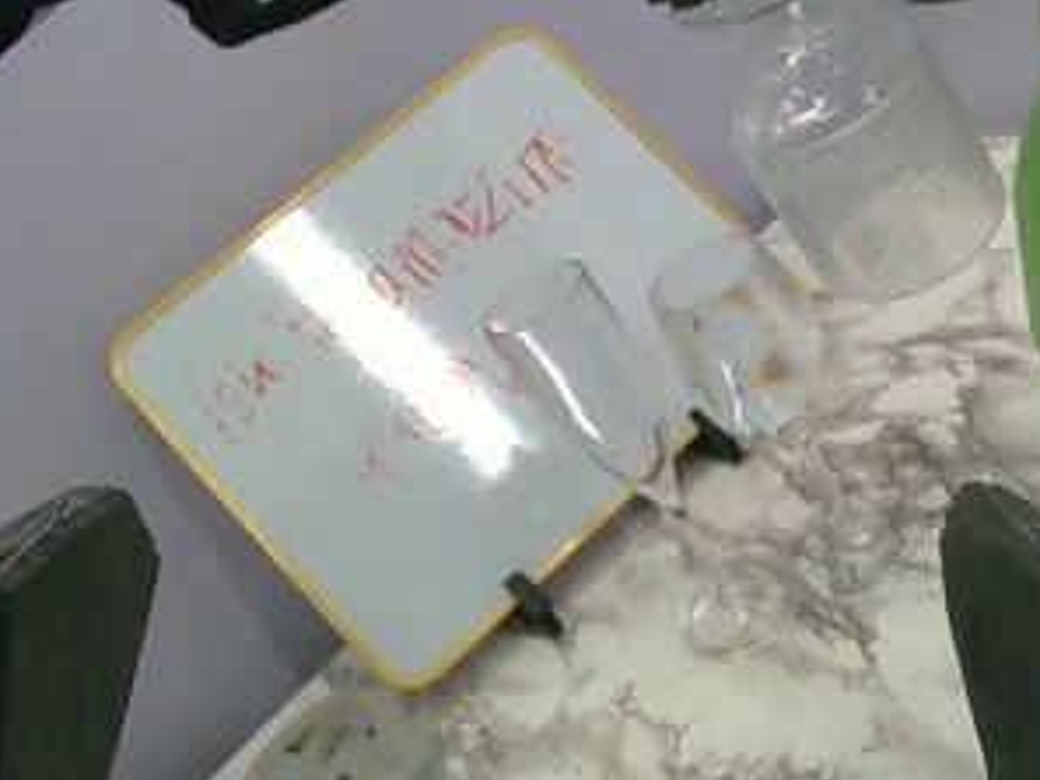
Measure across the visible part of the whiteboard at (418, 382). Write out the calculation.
True span ≈ 35.0 cm
Endpoints: (250, 534), (671, 154)
Span in the image = √((671 - 250)² + (534 - 154)²) = 567 px
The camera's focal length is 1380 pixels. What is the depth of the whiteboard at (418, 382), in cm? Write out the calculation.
Distance = focal length × true span / span in the image = 1380 × 35.0 / 567 = 85.2 cm
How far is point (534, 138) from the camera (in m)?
0.88
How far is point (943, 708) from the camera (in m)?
0.59
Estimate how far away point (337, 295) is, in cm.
83.7
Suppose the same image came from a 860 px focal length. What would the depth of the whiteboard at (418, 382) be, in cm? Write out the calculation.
Distance = focal length × true span / span in the image = 860 × 35.0 / 567 = 53.1 cm
